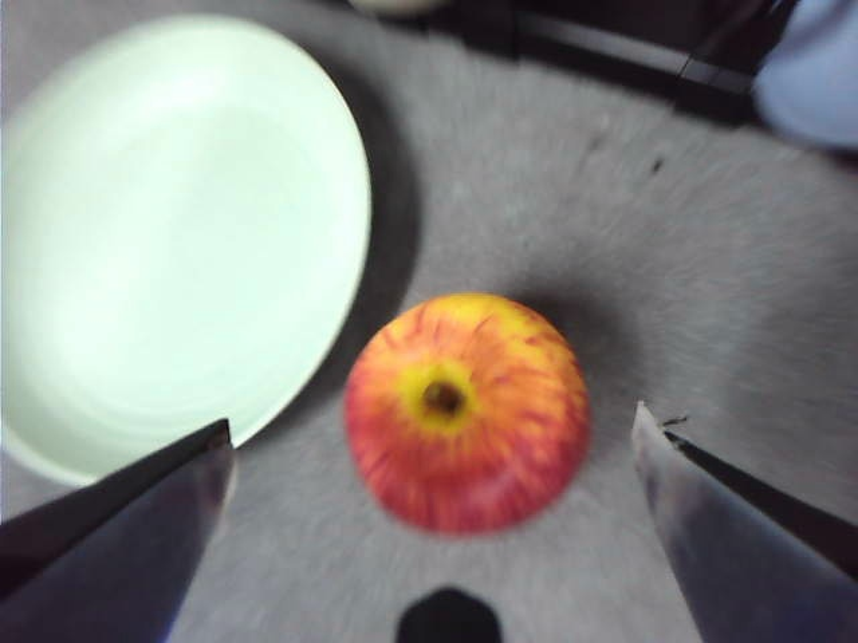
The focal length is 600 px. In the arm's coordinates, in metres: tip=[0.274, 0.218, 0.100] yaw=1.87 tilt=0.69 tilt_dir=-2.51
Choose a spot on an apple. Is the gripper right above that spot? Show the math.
Apple: at (467, 409)
Where the gripper would land: (465, 445)
Gap right in the image: about 0.001 m
Gap up in the image: about 0.009 m
Image right, in the arm's axes = (cos(yaw), sin(yaw)) = (cos(1.87), sin(1.87)) = (-0.295, 0.956)
Image up, in the arm's axes = (-sin(yaw), cos(yaw)) = (-0.956, -0.295)
Move = gap right * image right + gap up * image up = 0.001 * (-0.295, 0.956) + 0.009 * (-0.956, -0.295) = (-0.009, -0.002) m
Target = tip + move = (0.274, 0.218) + (-0.009, -0.002) = (0.265, 0.216) m
Length of the move = sqrt((-0.009)^2 + (-0.002)^2) = 0.009 m
Lined up (within 0.02 m)? 0.009 < 0.02, so yes
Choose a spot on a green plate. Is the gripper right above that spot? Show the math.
Green plate: at (161, 228)
Where the gripper would land: (465, 445)
Gap right in the image: about -0.149 m
Gap up in the image: about 0.099 m
Image right, in the arm's axes = (cos(yaw), sin(yaw)) = (cos(1.87), sin(1.87)) = (-0.295, 0.956)
Image up, in the arm's axes = (-sin(yaw), cos(yaw)) = (-0.956, -0.295)
Move = gap right * image right + gap up * image up = -0.149 * (-0.295, 0.956) + 0.099 * (-0.956, -0.295) = (-0.051, -0.172) m
Target = tip + move = (0.274, 0.218) + (-0.051, -0.172) = (0.223, 0.046) m
Length of the move = sqrt((-0.051)^2 + (-0.172)^2) = 0.179 m
Lined up (within 0.02 m)? 0.179 >= 0.02, so no
